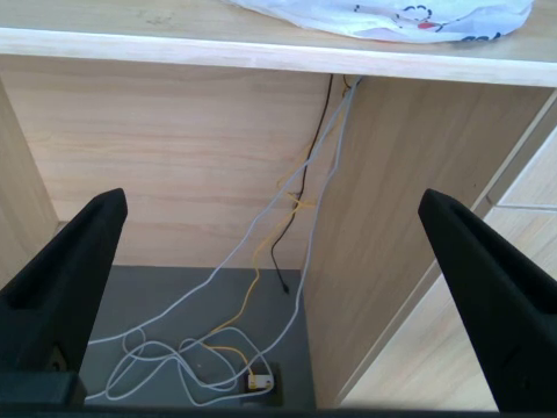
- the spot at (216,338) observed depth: 113 centimetres
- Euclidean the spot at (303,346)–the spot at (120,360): 53 centimetres
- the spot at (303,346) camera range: 116 centimetres
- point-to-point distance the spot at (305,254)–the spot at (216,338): 38 centimetres
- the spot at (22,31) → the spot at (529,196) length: 47 centimetres
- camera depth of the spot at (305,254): 125 centimetres
